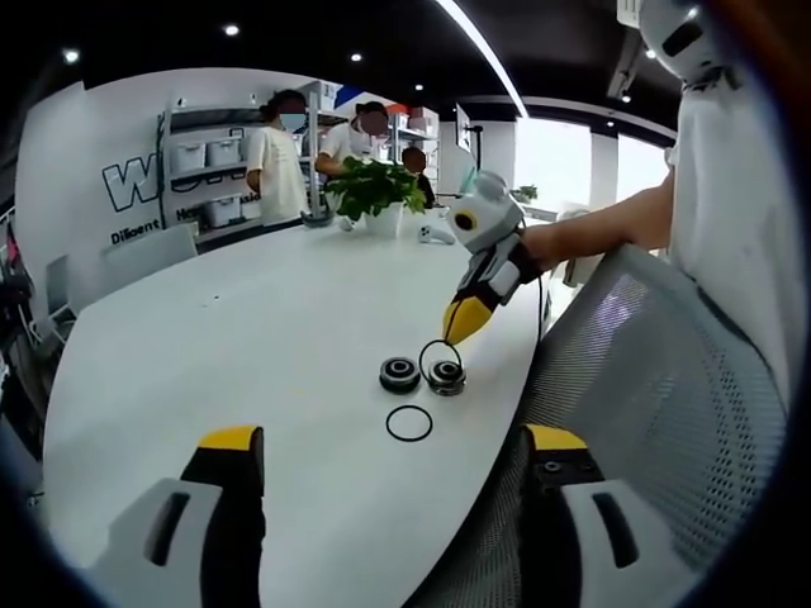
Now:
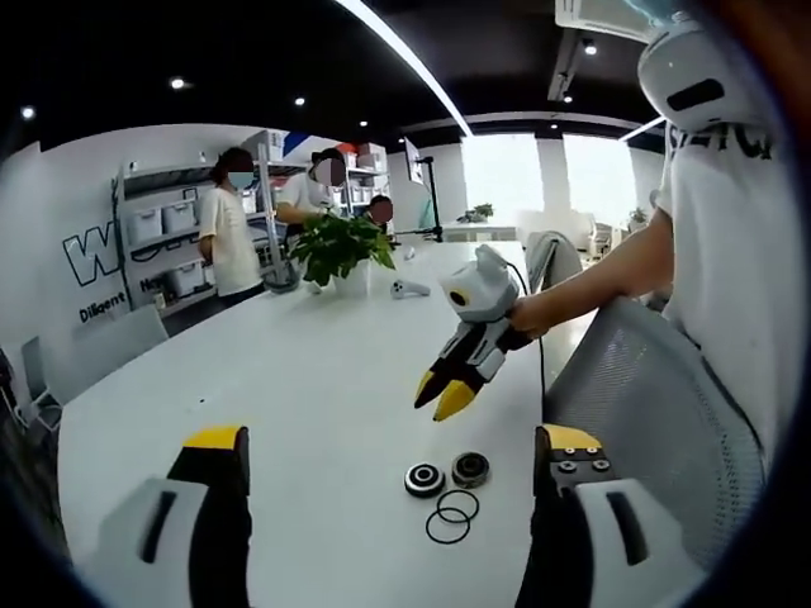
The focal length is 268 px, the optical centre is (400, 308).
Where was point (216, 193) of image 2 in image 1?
[264, 131]
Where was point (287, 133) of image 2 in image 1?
[340, 86]
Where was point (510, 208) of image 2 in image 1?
[555, 196]
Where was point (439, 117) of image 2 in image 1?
[495, 92]
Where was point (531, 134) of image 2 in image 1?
[587, 128]
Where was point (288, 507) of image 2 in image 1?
[265, 382]
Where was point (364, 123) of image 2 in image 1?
[419, 87]
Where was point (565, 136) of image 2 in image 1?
[621, 136]
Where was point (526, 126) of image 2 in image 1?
[583, 118]
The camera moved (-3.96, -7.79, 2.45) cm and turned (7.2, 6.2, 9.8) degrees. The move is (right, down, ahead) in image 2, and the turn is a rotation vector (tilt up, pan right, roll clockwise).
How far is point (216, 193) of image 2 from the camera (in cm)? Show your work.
Match in image 1: (264, 131)
Lens distortion: too large to triangulate
Depth by eye: about 117.4 cm
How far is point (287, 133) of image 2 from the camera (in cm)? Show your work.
Match in image 1: (340, 86)
Lens distortion: too large to triangulate
Depth by eye: about 294.4 cm
